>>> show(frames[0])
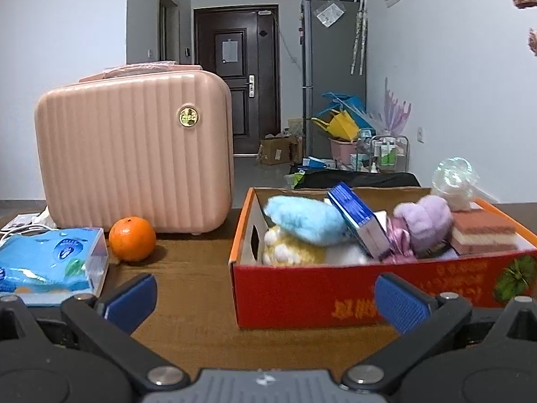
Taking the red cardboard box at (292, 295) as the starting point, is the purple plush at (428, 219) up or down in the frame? up
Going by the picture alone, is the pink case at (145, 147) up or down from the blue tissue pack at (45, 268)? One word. up
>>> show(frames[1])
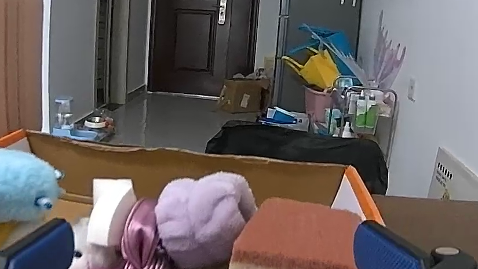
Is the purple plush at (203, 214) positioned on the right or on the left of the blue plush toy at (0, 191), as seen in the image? right
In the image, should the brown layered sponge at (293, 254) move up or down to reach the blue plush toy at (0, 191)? up
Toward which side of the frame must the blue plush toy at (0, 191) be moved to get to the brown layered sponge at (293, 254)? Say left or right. right
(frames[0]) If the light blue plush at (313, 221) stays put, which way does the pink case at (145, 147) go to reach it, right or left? right
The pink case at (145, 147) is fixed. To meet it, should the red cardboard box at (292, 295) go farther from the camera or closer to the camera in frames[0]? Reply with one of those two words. farther
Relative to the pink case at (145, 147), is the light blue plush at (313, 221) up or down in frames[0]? down
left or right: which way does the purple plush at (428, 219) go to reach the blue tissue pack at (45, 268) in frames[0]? left
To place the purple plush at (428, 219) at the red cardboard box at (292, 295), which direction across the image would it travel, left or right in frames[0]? left
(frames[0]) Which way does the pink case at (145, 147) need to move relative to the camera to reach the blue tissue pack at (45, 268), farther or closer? closer
